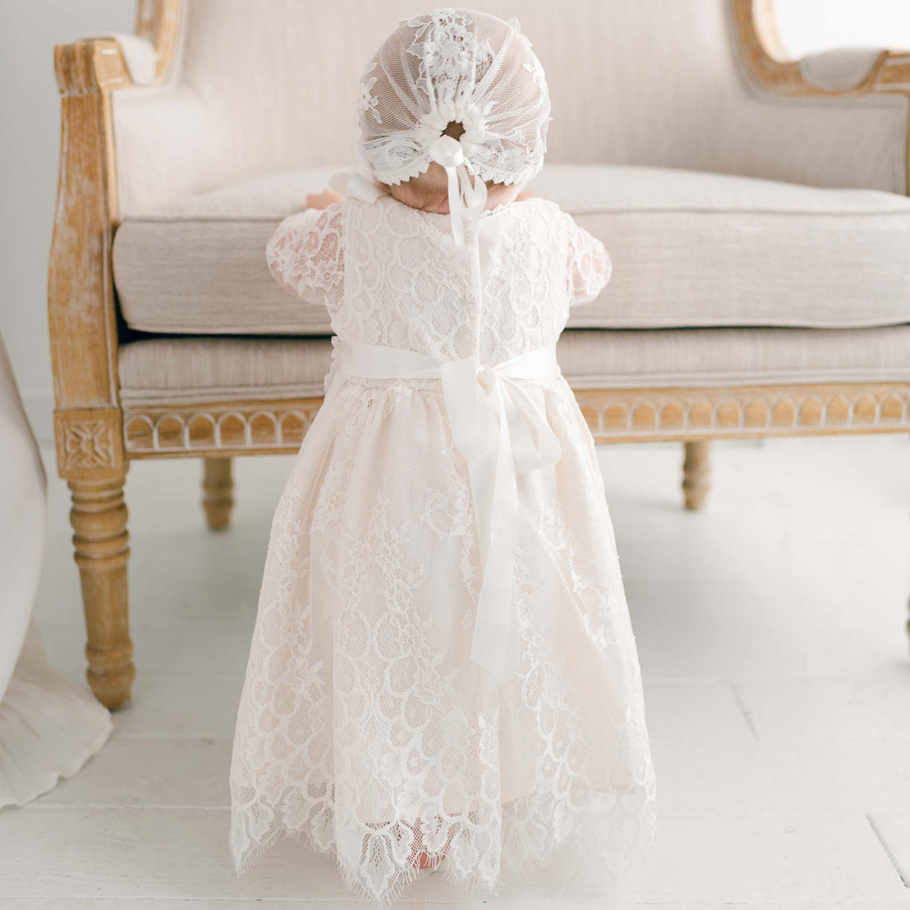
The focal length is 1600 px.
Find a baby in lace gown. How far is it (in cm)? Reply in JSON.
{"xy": [447, 512], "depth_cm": 126.5}
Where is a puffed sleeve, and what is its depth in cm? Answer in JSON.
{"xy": [310, 254], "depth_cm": 134.6}
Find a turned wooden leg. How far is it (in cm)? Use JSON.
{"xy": [104, 585], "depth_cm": 155.4}
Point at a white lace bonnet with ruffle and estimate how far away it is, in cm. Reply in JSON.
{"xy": [453, 92], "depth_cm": 121.5}
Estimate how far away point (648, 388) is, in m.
1.580
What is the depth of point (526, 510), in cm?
129.0
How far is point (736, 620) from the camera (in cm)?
183.1
